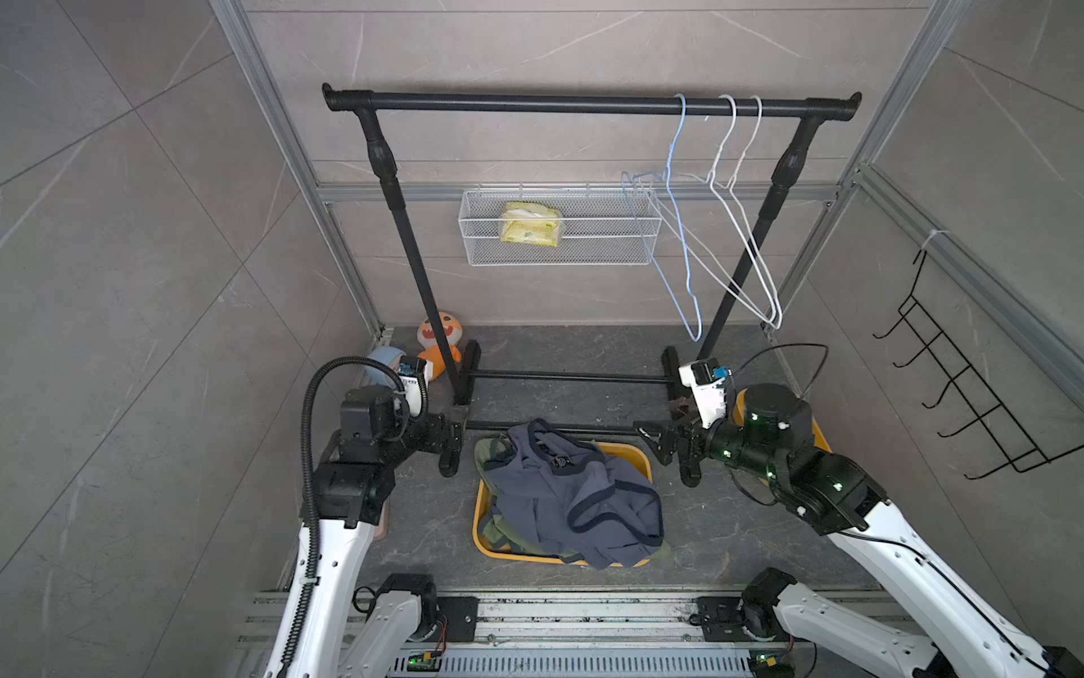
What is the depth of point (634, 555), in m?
0.711
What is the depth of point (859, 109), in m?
0.499
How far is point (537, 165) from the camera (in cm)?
90.2
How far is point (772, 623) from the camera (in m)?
0.650
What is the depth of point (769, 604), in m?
0.637
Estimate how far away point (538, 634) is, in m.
0.744
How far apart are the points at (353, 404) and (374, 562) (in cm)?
49.9
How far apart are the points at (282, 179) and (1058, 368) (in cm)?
131.3
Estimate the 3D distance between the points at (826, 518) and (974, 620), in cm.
13.9
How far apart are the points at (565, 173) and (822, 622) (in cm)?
92.0
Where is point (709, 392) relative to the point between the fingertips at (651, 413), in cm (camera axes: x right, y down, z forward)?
5.5, -4.2, -9.9
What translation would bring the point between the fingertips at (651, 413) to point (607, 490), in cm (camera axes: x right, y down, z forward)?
-6.8, 13.5, 3.4
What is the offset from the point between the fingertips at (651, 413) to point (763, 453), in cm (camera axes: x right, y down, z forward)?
10.5, 3.1, -14.8
